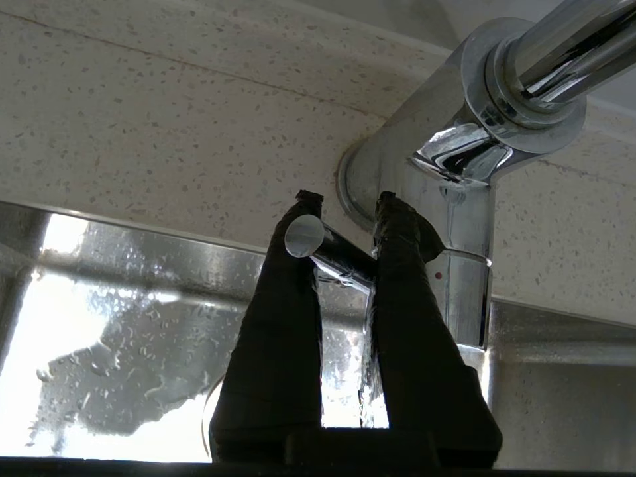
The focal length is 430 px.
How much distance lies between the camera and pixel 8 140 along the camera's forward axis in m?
0.179

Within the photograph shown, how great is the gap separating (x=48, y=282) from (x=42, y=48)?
0.223 m

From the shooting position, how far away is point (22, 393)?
0.329 m

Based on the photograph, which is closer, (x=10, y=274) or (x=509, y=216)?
(x=509, y=216)

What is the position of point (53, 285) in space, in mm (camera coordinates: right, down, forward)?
(-222, 40, 347)

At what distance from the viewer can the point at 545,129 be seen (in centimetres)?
13.6

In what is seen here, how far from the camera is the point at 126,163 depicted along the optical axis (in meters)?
0.191

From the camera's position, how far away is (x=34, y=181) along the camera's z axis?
7.11 inches

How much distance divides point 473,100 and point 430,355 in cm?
8.7

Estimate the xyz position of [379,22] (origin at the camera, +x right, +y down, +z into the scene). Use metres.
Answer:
(0.028, -0.101, 0.204)

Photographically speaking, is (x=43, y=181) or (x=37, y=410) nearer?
(x=43, y=181)

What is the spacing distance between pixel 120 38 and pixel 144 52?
0.012 metres

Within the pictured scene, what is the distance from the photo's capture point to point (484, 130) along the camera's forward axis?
0.441 ft

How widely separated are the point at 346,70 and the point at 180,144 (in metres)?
0.087

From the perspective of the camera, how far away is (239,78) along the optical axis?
20.5 centimetres

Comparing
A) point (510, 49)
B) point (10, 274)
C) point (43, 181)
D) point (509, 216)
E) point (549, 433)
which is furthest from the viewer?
point (549, 433)

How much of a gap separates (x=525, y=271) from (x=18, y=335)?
36.4 cm

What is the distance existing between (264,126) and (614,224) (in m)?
0.193

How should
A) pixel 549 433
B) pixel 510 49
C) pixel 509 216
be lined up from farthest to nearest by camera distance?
pixel 549 433 → pixel 509 216 → pixel 510 49

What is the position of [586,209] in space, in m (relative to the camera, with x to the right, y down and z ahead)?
(0.142, -0.015, 0.236)

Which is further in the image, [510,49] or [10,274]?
[10,274]

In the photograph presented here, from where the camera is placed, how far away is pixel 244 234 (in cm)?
20.1

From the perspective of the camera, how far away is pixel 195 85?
20.1cm
